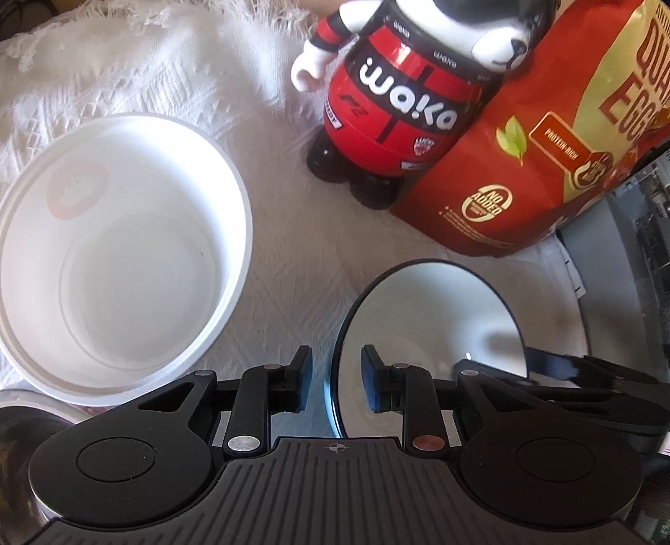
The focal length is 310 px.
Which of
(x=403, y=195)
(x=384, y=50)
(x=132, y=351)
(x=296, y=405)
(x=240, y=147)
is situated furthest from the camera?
(x=403, y=195)

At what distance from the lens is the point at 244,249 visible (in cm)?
12.6

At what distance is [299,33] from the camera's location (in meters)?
0.19

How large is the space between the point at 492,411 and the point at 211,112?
9.45 inches

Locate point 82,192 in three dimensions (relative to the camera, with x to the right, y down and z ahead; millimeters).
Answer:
(-157, -53, 141)

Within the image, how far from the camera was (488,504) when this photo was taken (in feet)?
0.13

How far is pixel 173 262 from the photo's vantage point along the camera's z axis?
0.611 ft

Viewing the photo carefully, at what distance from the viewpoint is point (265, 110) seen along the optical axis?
22.3 cm

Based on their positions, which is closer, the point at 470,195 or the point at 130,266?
the point at 130,266

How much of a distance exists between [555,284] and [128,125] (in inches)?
16.74

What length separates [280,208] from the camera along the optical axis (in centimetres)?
22.7

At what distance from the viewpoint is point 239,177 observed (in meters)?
0.14

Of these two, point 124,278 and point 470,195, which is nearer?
point 124,278

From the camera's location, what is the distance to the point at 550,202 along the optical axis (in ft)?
0.61

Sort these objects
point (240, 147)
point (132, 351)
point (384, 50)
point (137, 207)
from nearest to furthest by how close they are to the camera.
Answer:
point (384, 50) < point (132, 351) < point (137, 207) < point (240, 147)

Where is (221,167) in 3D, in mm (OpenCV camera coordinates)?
(-55, -52, 136)

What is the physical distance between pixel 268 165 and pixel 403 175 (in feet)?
0.34

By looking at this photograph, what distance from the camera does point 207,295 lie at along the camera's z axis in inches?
7.46

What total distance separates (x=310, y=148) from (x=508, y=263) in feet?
0.77

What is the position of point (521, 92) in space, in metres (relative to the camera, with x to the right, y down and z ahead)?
(0.105, -0.106, 0.133)

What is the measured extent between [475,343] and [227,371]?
0.525 feet

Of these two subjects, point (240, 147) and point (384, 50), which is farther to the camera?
point (240, 147)

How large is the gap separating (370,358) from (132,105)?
236 mm
